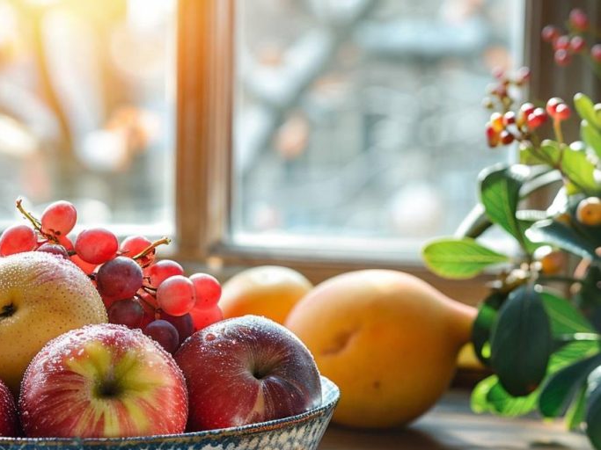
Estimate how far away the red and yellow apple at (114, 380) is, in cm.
104.6
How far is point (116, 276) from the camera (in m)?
1.133
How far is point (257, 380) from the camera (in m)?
1.088
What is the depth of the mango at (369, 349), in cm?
141.9
